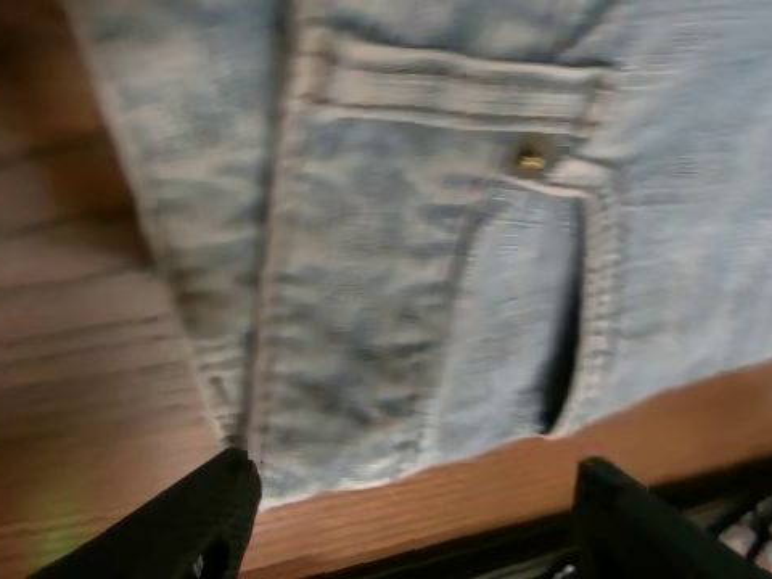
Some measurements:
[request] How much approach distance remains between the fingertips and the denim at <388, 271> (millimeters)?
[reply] 43 mm.
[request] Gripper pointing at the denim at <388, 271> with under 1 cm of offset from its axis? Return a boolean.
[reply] False
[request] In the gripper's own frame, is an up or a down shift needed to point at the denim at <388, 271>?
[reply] Up.
